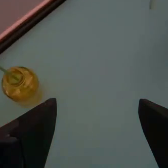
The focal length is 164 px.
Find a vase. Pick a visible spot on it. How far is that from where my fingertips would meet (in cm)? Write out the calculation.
Where the fingertips would meet: at (100, 107), depth ≈ 11.0 cm
Vase: at (19, 84), depth ≈ 28.2 cm
Ahead = object depth - fingertip depth = 28.2 - 11.0 = 17.2 cm
Right of the fingertips ≈ -12.3 cm
Down from the fingertips ≈ -0.8 cm
Straight-line distance = sqrt(ahead^2 + right^2 + down^2) = sqrt(17.2^2 + (-12.3)^2 + (-0.8)^2) = 21.2 cm
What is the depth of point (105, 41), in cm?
44.5
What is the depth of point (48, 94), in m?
0.382
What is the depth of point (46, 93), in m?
0.382
